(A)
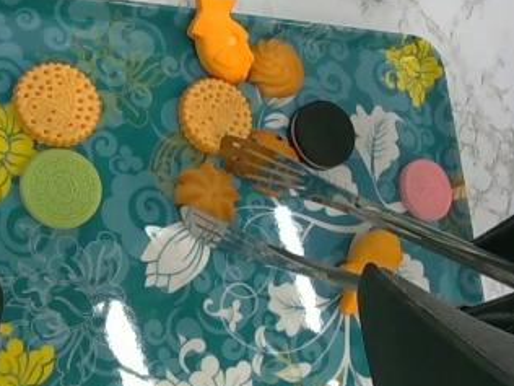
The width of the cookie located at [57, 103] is 4.6cm.
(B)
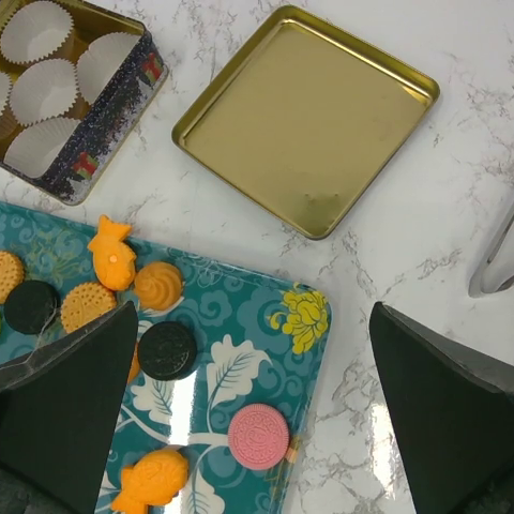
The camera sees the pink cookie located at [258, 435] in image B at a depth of 29.9cm.
